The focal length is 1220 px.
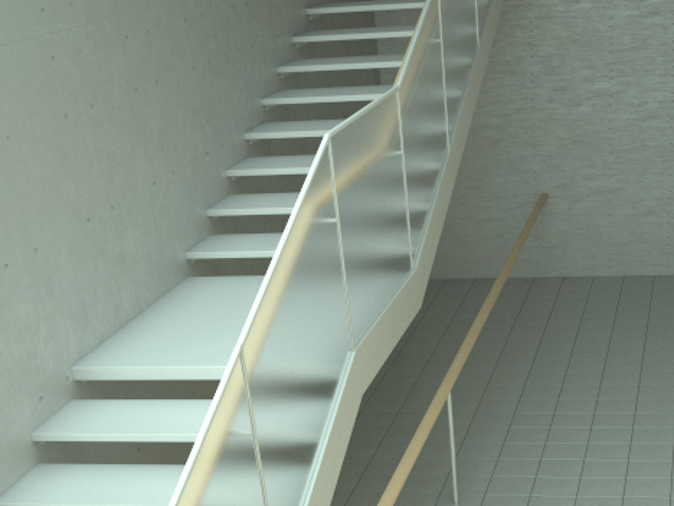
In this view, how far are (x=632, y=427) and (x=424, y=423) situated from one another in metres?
2.59

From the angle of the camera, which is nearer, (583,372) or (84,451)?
(84,451)

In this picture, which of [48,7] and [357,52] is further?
[357,52]

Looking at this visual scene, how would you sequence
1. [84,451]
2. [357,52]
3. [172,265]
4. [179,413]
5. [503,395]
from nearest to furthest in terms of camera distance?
[179,413] < [84,451] < [172,265] < [503,395] < [357,52]

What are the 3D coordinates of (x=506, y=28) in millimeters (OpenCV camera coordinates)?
(1693, -2089, 13453)

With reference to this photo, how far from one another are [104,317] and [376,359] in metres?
1.58

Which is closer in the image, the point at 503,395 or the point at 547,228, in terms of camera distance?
the point at 503,395

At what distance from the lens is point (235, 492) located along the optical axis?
15.5 feet

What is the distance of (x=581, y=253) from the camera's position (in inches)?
541

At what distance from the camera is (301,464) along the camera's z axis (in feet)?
18.2

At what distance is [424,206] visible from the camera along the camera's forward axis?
8.27m

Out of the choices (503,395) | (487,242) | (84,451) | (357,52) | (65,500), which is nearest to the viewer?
(65,500)

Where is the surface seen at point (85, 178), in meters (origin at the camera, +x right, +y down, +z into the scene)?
(-1.33, -0.35, 7.29)

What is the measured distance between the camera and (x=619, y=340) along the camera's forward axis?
37.9ft

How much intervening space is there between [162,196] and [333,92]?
2377mm

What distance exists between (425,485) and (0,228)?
3.66 meters

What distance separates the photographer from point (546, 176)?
13664mm

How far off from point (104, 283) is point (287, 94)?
3389mm

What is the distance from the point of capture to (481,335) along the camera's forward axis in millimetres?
12121

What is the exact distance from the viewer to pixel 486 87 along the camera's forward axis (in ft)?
44.7

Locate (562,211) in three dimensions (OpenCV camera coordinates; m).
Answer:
(2.37, -0.44, 13.70)

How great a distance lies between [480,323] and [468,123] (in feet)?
4.68

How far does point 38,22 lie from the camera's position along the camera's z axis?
22.9 ft
